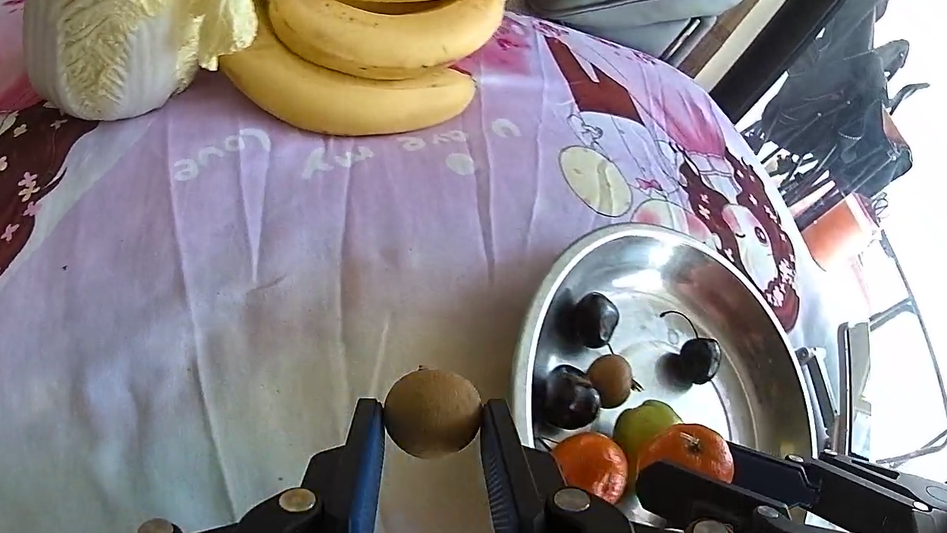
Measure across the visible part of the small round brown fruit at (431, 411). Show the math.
Physical size: about 2.4 cm
Edges: (423, 459), (439, 369)
Size in the image = sqrt((439 - 423)^2 + (459 - 369)^2) = 91 px
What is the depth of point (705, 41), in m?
0.540
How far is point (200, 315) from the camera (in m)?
0.176
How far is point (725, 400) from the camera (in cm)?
24.6
